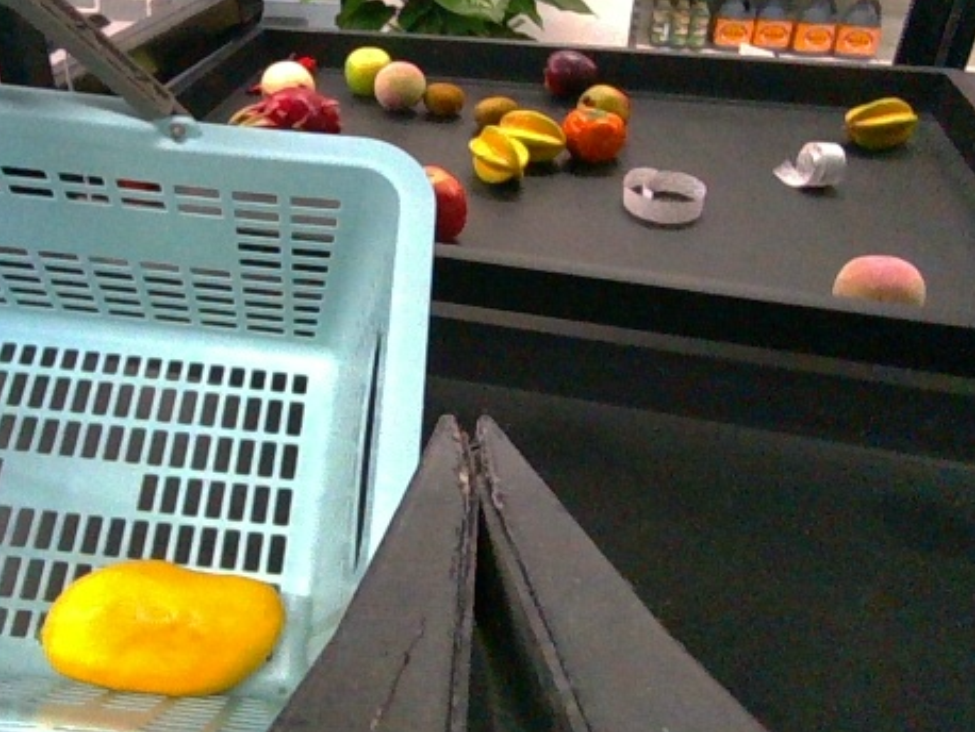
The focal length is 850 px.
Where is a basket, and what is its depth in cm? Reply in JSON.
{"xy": [120, 341], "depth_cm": 55.8}
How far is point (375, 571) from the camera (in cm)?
7.2
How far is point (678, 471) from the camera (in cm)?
68.8
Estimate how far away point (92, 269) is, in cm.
50.6
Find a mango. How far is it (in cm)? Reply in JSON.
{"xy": [162, 626], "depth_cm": 43.4}
